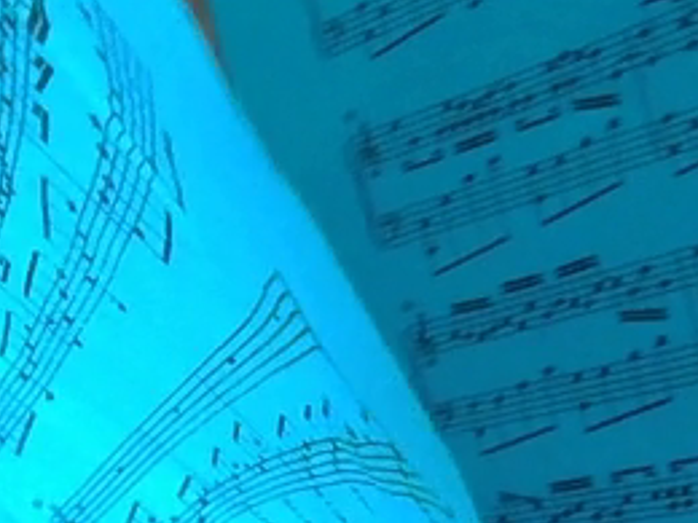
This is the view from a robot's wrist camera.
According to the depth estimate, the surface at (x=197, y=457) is 16.2 cm from the camera.
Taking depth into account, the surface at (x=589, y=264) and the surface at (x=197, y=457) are 7.6 cm apart.
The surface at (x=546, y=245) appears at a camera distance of 19.2 cm.
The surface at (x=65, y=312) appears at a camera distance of 17.0 cm.
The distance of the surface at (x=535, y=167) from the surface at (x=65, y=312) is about 8.3 cm.
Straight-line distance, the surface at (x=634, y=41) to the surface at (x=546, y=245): 3.9 cm.
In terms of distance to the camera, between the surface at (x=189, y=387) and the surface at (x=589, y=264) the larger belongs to the surface at (x=589, y=264).
